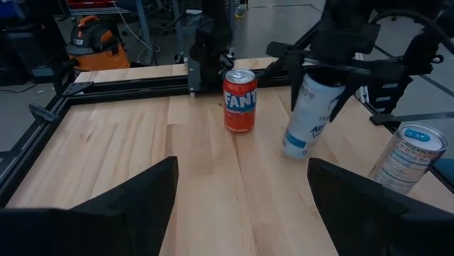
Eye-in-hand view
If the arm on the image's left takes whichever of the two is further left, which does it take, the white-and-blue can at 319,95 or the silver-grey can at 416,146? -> The white-and-blue can.
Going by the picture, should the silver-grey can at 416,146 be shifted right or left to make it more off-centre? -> Right.
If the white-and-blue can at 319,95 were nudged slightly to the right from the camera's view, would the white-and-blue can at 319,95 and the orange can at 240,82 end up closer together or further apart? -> Further apart.
